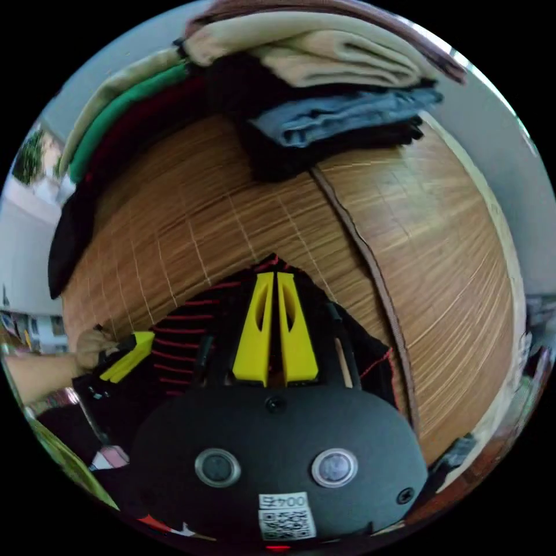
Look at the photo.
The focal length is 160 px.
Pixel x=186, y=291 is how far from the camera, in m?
Estimated at 0.157 m.

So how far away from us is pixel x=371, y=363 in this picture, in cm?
Around 13.0 cm.

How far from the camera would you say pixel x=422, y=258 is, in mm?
150 mm.

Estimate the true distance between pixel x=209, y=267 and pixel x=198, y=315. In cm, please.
Approximately 5.1 cm.

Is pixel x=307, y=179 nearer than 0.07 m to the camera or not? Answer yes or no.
no

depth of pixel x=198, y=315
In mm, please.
Around 146 mm.

